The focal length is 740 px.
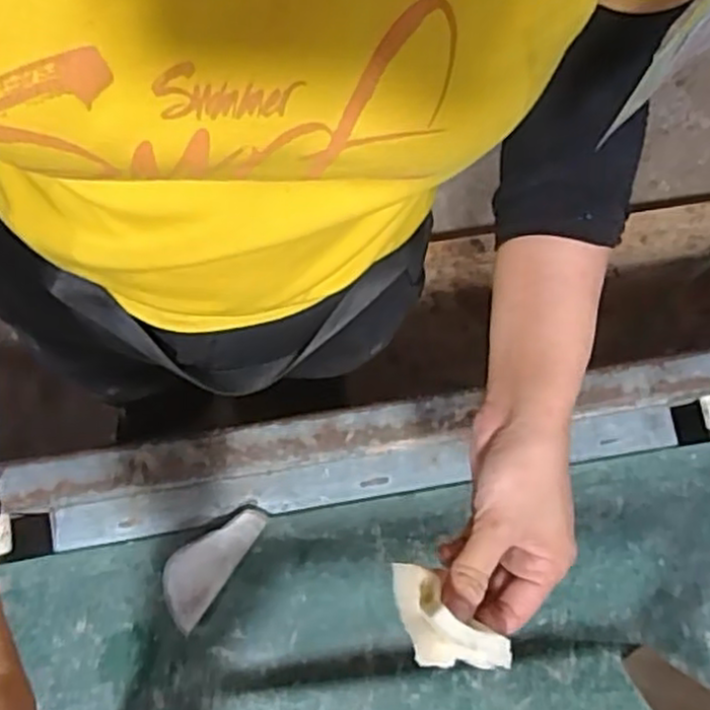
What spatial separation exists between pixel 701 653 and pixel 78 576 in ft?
1.868

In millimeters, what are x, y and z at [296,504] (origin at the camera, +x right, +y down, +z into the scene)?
(-54, 139, 686)

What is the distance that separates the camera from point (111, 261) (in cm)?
38.3

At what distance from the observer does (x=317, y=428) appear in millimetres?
700

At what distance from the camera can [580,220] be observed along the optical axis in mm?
413

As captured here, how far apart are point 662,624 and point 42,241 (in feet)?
2.021

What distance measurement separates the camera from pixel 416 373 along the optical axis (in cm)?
132.1

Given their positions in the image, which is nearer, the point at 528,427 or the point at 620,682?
the point at 528,427

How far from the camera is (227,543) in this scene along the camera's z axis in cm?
66.4

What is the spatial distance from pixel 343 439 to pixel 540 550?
326 mm

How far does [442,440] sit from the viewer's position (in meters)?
0.709

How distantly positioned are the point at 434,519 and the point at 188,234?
0.420m

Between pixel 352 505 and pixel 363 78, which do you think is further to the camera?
pixel 352 505

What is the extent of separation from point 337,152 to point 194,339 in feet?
0.784

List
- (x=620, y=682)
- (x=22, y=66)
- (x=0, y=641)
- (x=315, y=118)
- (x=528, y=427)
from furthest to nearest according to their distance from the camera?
(x=620, y=682), (x=528, y=427), (x=0, y=641), (x=315, y=118), (x=22, y=66)

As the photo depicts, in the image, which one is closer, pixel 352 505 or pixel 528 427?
pixel 528 427

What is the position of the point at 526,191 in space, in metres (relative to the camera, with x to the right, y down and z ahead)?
(0.101, -0.097, 0.434)

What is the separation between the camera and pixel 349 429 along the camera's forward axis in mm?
702

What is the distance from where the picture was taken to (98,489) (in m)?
0.674

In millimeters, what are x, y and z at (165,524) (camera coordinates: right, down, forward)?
(-173, 156, 674)

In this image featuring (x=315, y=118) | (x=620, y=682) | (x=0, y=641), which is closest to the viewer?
(x=315, y=118)

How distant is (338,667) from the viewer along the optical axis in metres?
0.657

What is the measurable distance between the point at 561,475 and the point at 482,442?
48mm
